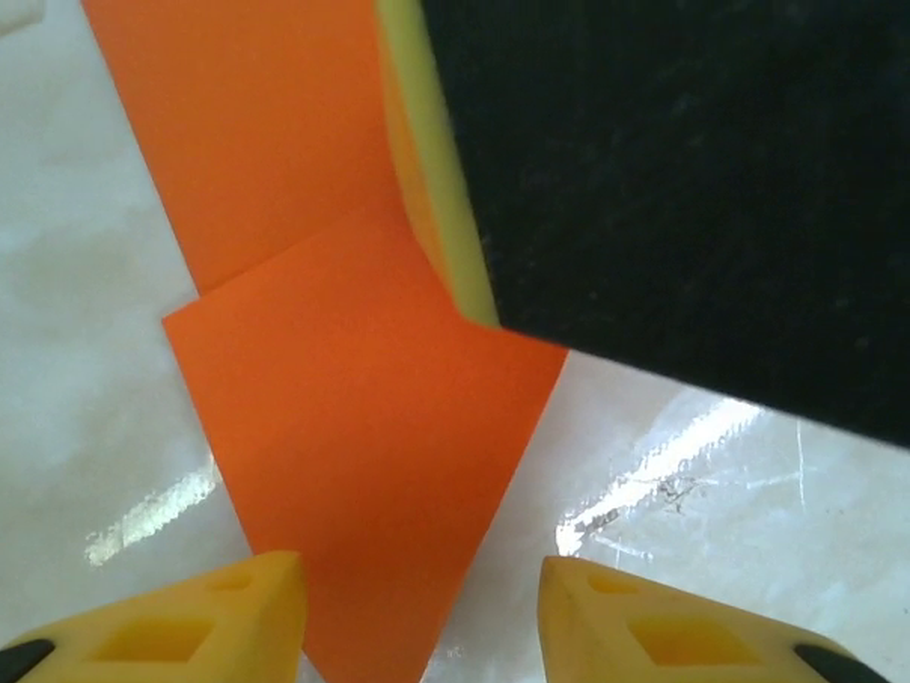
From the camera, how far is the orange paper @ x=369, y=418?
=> 11.1 cm.
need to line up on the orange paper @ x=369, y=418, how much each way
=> 1.0 cm left; 1.4 cm up.
